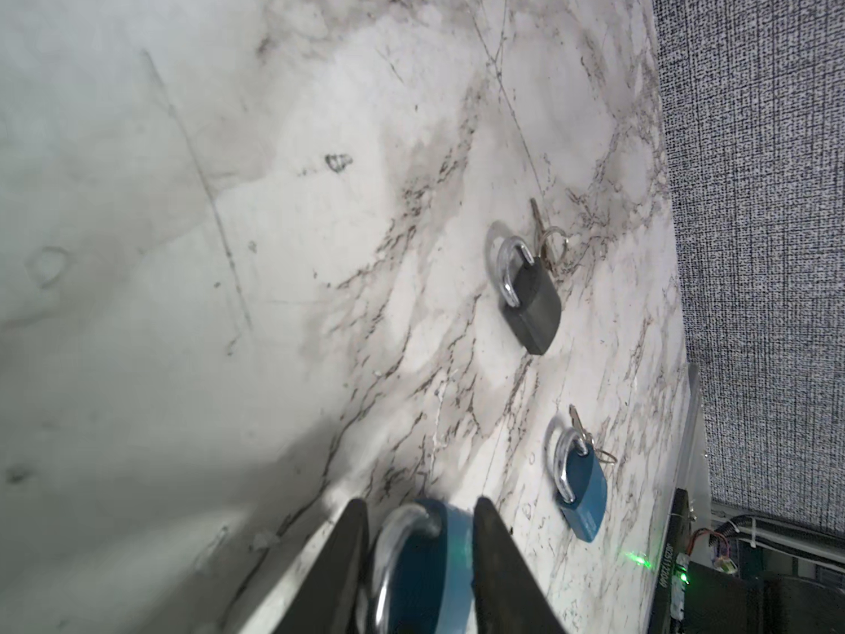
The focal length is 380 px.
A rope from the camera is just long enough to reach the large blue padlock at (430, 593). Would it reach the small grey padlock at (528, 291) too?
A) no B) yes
A) no
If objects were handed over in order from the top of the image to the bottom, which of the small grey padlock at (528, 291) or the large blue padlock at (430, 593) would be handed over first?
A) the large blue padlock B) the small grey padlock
B) the small grey padlock
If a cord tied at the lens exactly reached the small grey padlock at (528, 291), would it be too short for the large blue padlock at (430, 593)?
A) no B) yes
A) no
